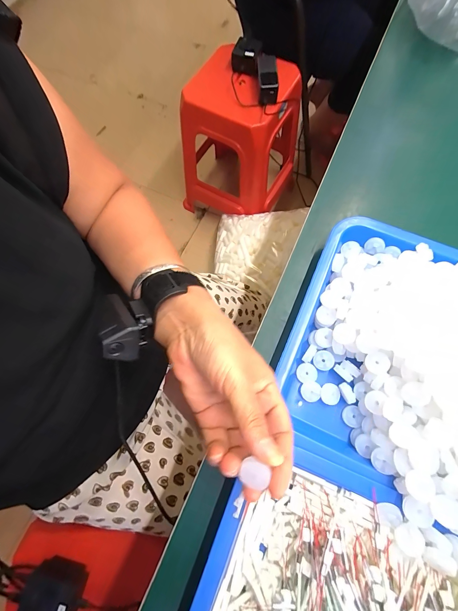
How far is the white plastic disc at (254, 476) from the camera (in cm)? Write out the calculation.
Endpoints: (239, 468), (270, 480)
True span ~ 2.2 cm
Span in pixels = sqrt((270 - 239)**2 + (480 - 468)**2) = 33 px
Focal length ~ 270 px
Distance = focal length * true span / span in pixels = 270 * 2.2 / 33 = 18.0 cm
